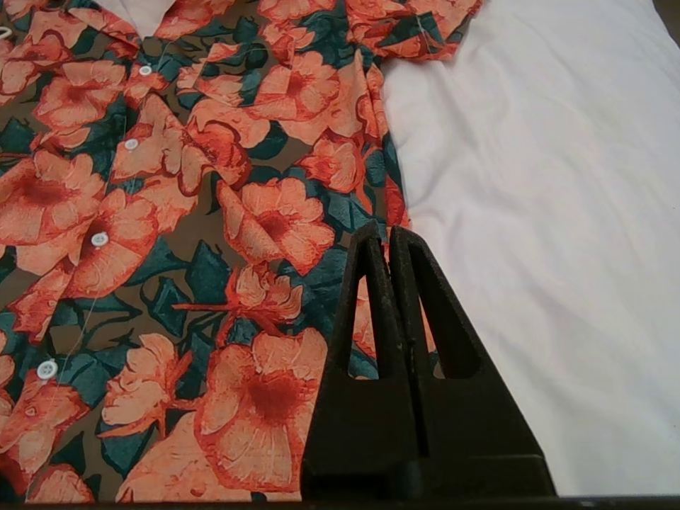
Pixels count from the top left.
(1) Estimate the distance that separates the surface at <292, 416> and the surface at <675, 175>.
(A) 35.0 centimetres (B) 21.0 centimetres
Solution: A
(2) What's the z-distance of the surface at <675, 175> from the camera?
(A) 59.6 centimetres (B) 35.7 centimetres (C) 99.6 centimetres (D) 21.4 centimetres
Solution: B
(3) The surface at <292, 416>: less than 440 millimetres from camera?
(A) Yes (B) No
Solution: A
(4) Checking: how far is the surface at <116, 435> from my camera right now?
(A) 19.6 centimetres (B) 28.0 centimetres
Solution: B
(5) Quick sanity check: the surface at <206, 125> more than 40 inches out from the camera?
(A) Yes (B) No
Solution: B
